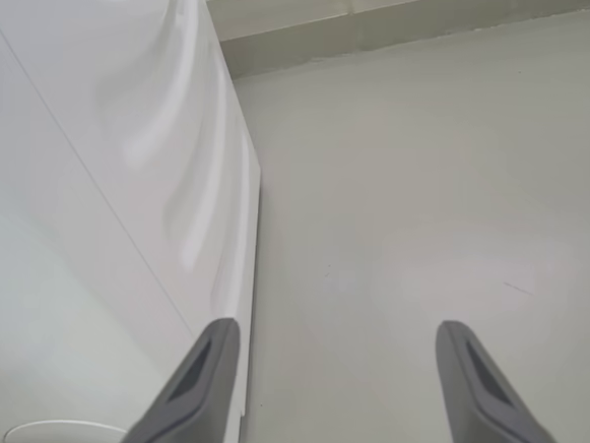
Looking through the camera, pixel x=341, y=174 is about 72.4 centimetres away.
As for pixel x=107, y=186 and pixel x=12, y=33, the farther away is pixel x=107, y=186.
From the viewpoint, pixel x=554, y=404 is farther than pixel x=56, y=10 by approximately 13.6 centimetres.
